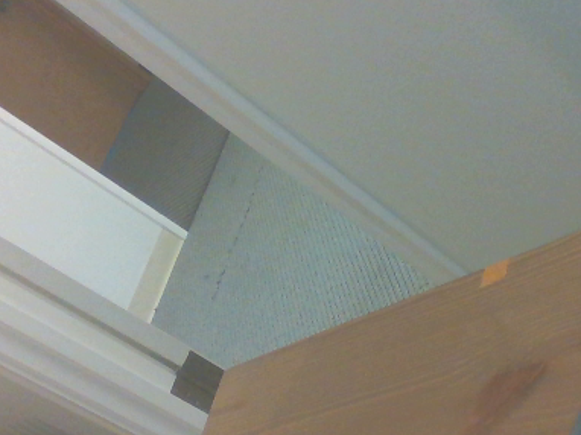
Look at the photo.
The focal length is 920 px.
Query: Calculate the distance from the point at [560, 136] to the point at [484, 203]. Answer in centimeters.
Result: 14.6
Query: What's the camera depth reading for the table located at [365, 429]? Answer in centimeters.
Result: 60.0
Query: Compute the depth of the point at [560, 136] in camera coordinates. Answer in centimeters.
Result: 91.4
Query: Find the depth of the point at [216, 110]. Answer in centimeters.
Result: 102.5
